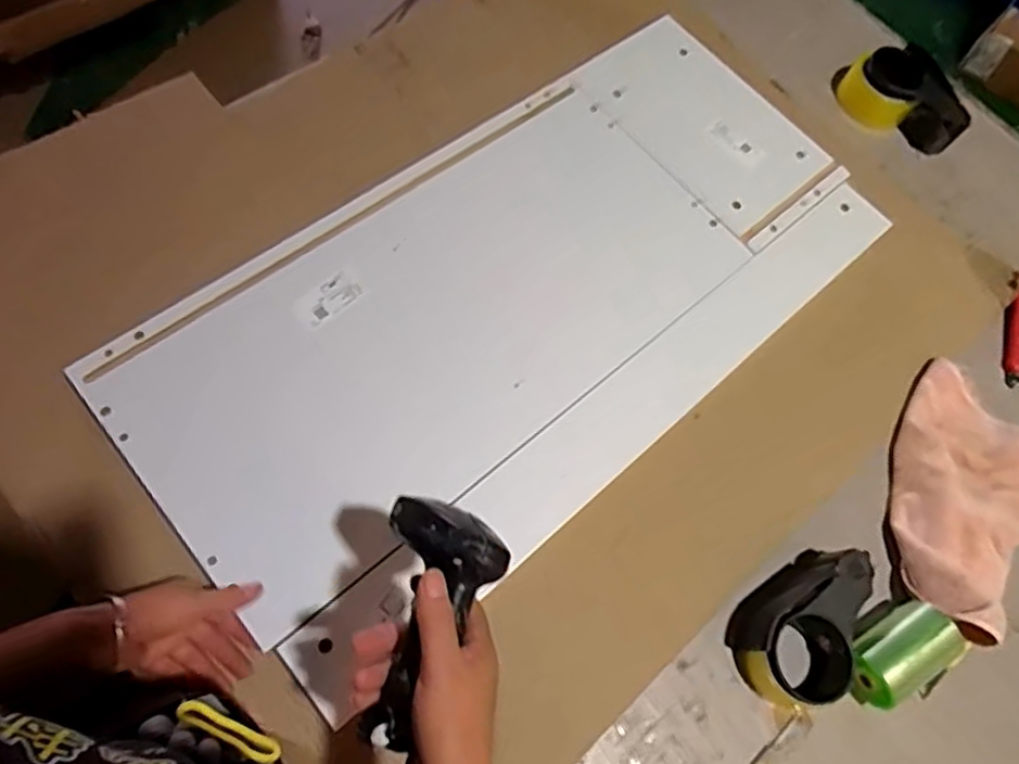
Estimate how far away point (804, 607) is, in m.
0.65
